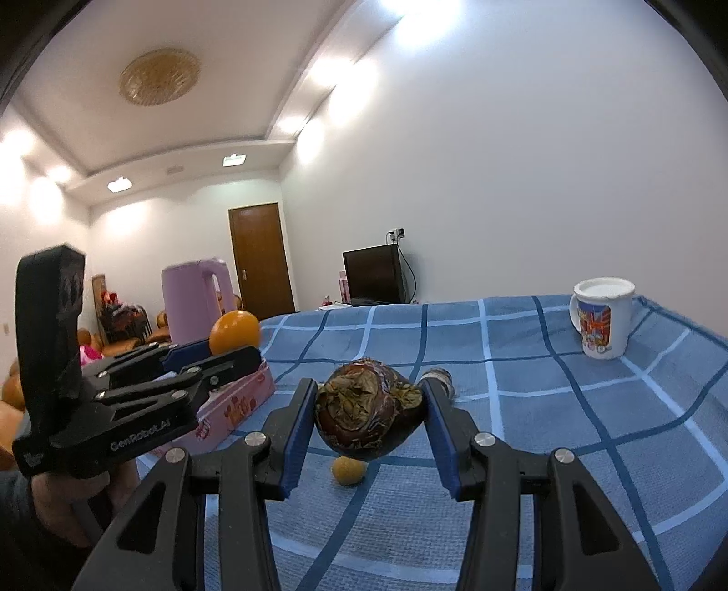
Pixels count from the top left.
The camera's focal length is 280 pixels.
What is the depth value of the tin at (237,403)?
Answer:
302 millimeters.
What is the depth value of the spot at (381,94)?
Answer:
1744 millimeters.
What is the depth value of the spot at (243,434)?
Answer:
278 millimeters.
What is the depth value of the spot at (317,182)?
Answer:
3066 millimeters.
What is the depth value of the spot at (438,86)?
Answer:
1294 millimeters.
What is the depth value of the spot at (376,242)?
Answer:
2330 millimeters.
